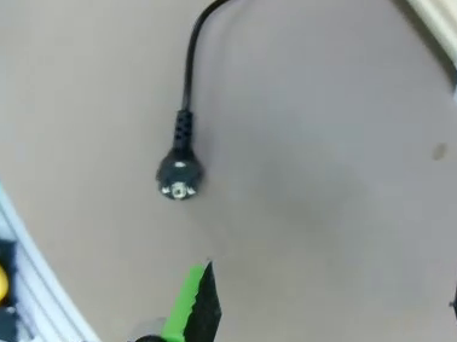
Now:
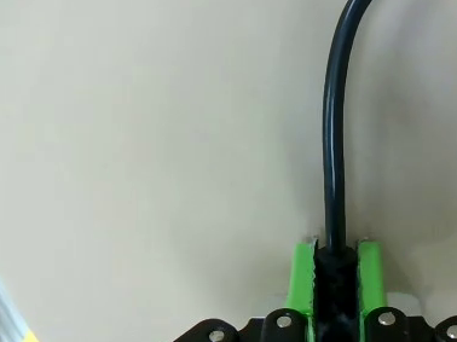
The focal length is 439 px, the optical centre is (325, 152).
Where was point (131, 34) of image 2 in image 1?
[104, 30]
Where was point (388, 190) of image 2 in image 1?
[209, 93]
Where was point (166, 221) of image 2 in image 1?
[111, 114]
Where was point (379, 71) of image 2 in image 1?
[207, 47]
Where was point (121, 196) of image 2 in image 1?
[89, 104]
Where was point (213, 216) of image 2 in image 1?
[134, 109]
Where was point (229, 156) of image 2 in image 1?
[144, 82]
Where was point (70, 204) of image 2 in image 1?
[58, 112]
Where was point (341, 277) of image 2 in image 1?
[188, 119]
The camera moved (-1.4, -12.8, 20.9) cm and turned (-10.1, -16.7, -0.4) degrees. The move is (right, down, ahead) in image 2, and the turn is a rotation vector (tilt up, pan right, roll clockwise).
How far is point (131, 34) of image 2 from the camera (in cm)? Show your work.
In image 1: (104, 30)
Lens distortion: too large to triangulate
Depth ≈ 16.4 cm
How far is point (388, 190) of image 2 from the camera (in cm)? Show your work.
In image 1: (209, 93)
Lens distortion: small
With the camera's turn undone = (209, 93) rotated by (10.1, 16.7, 0.4) degrees = (339, 14)
Shift in y = 14 − 190 = -176 px
Pixels from centre = 14 − 152 = -138 px
Depth = (focal length × move down − pixels from centre × move ahead) / shift = (439 × (-12.8) − (-138) × 20.9) / (-176) = (-5619.2 − (-2884.2)) / (-176) = -2735 / (-176) = 15.5 cm
